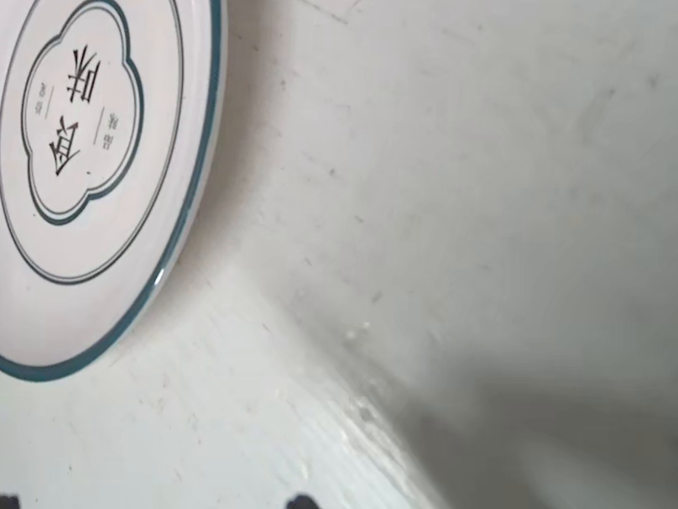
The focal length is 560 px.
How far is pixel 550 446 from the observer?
119mm

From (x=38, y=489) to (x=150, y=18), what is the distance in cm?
16.6

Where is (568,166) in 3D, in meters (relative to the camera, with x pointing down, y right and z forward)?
(-0.015, 0.037, 0.116)

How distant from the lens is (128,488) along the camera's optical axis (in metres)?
0.172

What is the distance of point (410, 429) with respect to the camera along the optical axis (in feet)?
0.427

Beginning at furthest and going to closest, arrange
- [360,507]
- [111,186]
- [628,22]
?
1. [111,186]
2. [360,507]
3. [628,22]

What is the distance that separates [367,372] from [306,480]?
0.030 metres

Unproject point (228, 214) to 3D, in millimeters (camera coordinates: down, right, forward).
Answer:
(-10, -30, 153)

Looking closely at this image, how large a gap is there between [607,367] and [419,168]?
0.146ft

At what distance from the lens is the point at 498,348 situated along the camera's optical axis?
12.2cm

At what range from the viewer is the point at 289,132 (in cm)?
14.3

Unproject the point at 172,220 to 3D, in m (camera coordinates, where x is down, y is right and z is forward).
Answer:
(-0.008, -0.044, 0.145)

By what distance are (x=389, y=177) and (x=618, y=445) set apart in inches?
2.25

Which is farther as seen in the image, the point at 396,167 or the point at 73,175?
the point at 73,175

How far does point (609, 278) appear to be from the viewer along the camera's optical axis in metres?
0.114

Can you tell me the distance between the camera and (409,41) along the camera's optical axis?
12.8 cm

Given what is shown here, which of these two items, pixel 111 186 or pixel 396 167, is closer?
pixel 396 167

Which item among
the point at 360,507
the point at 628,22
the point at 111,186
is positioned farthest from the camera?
the point at 111,186

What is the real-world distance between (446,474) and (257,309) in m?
0.052

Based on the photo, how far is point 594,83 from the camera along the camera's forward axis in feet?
0.373

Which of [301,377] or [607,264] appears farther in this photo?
[301,377]

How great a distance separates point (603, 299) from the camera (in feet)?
0.376

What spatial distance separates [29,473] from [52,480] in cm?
1.6
